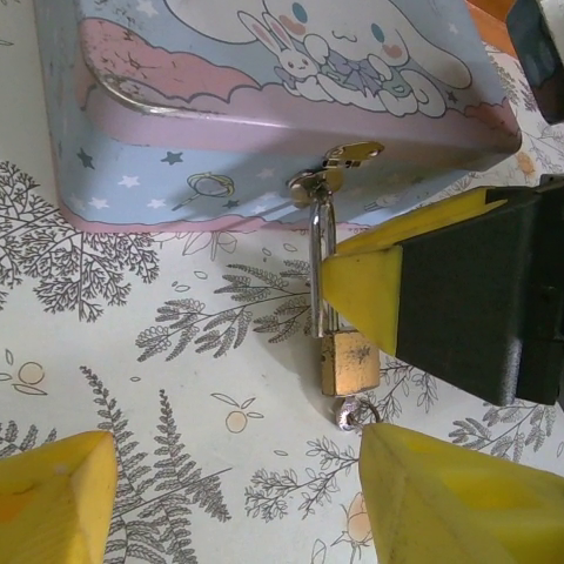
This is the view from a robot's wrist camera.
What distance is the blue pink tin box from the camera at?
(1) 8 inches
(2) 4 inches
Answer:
(2) 4 inches
